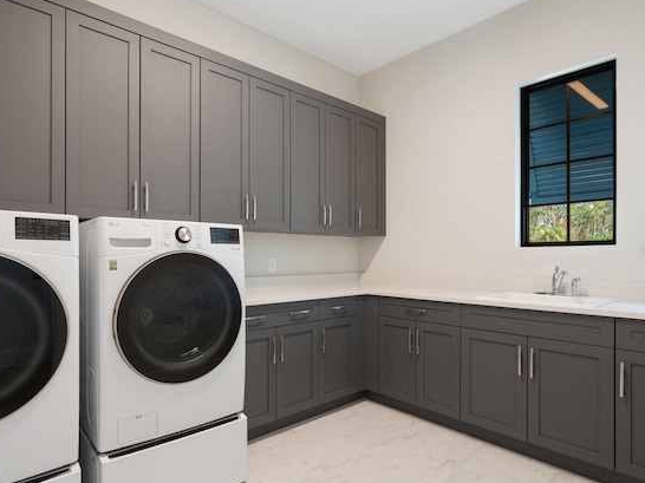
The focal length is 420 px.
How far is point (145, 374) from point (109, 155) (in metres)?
1.14

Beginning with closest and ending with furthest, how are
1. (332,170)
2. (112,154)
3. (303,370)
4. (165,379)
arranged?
(165,379) → (112,154) → (303,370) → (332,170)

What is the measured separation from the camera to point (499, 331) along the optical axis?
250 centimetres

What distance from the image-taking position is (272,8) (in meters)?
3.01

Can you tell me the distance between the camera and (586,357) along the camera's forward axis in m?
2.17

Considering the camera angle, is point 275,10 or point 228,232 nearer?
point 228,232

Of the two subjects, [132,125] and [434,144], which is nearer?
[132,125]

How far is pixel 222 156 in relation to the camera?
2.63 metres

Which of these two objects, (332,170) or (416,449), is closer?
(416,449)

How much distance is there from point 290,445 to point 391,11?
3.00 metres

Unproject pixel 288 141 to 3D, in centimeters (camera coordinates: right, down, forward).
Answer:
(-25, -72, 302)

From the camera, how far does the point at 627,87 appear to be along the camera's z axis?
257 cm

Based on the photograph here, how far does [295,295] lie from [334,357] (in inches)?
23.1

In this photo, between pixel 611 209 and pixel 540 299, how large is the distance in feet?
2.37

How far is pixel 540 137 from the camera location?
3.07m

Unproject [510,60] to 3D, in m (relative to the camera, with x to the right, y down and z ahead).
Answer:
(1.34, -1.28, 3.07)

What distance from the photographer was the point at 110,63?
214 centimetres

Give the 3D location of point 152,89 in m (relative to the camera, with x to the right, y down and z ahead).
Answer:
(-0.94, -0.84, 2.30)

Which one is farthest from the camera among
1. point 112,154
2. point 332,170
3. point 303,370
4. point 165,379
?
point 332,170

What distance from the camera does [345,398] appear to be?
3.13 metres

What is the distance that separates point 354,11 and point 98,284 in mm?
2544

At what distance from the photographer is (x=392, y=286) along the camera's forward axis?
3721mm

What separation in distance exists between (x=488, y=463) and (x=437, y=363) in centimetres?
65
